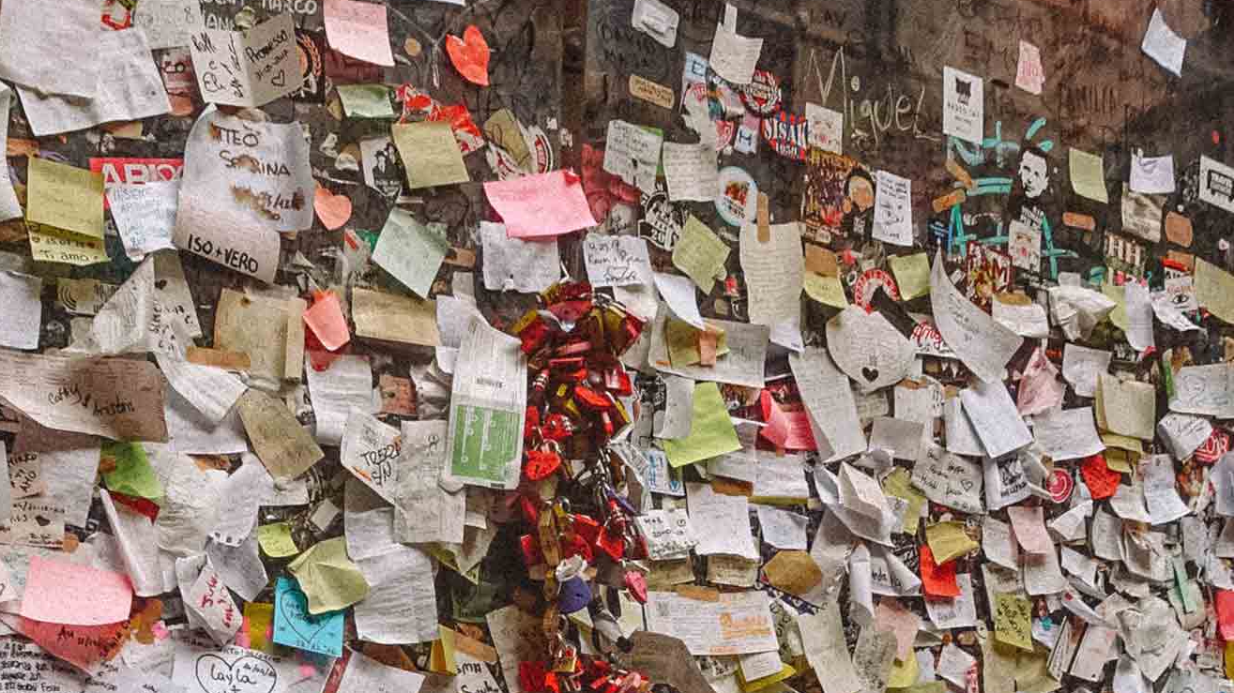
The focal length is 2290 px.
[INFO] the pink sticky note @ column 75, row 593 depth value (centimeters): 150.5
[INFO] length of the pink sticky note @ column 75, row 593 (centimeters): 7.2
